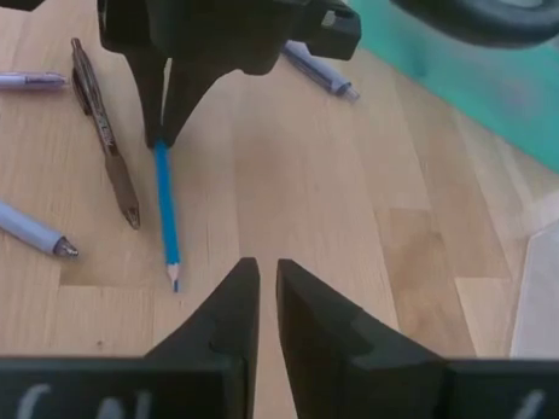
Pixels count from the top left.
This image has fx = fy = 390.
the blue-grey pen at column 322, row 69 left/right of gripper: Right
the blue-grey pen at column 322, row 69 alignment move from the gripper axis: 6 centimetres right and 6 centimetres up
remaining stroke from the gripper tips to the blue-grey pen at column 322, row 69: 22 centimetres
